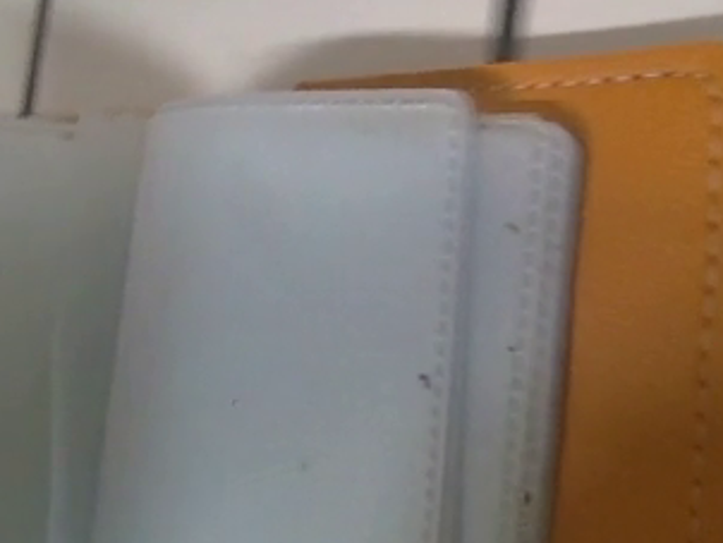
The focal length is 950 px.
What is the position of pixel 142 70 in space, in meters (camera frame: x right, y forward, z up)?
(-0.034, 0.157, 0.032)

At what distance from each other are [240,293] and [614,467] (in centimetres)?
4.7

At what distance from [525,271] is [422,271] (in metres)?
0.011

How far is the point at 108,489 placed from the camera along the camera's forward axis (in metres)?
0.123

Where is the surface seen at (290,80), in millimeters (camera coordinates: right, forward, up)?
(-9, 134, 26)

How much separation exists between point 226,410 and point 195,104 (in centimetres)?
3.8

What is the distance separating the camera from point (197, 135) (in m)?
0.118

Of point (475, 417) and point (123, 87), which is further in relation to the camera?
point (123, 87)

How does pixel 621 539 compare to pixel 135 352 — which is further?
pixel 135 352

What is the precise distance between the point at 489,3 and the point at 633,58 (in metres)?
0.027

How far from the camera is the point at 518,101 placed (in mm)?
101

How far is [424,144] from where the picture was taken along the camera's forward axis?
3.81 inches

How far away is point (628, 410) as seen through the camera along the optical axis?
87mm

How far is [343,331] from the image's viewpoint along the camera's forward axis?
0.331 ft

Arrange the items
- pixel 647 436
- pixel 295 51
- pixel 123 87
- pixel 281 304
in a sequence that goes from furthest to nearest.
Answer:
1. pixel 123 87
2. pixel 295 51
3. pixel 281 304
4. pixel 647 436

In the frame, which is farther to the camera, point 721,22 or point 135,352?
point 135,352

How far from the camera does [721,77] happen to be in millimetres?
85

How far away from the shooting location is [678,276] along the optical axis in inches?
3.37

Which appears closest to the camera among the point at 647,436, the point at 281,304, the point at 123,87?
the point at 647,436

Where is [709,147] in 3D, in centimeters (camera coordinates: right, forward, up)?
(3.2, 8.5, 1.2)

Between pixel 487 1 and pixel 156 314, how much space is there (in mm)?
55

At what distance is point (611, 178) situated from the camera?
91mm

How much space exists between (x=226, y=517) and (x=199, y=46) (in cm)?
7.4
